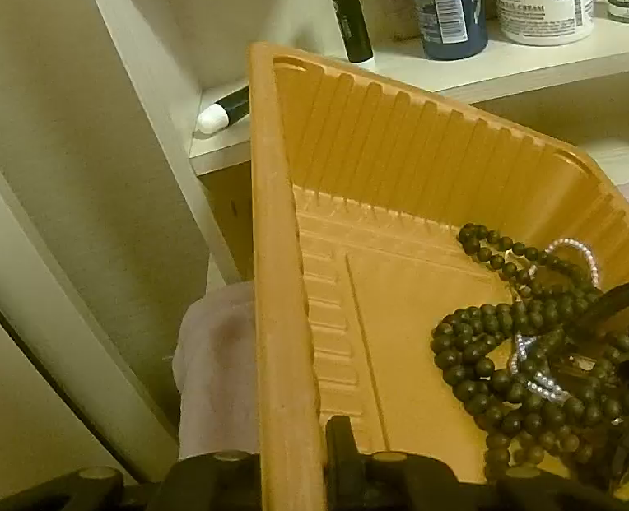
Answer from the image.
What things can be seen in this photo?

There is a plastic tray holding dark beads and a strand of small pale beads, a shelf with several toiletry-like containers, a pinkish cloth-like item, and the dark gripper.

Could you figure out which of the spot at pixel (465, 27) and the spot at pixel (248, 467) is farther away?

the spot at pixel (465, 27)

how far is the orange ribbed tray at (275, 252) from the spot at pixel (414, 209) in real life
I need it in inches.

7.2 inches

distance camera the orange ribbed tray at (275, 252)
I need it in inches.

6.1 inches

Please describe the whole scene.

An orange-yellow plastic tray with ribbed sides is tilted in front of a pale shelf, with strings of dark round beads and a few small pale beads lying inside it. Several bottles, tubes and a white jar stand or lie on the shelf behind it, and something soft and pinkish is beside the tray. The dark gripper is at the bottom of the view, on either side of the tray's edge.

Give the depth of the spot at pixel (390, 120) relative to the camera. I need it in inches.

11.7 inches

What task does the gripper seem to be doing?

The gripper seems to be gripping or reaching for the edge of a plastic tray, perhaps to pick it up or move it.

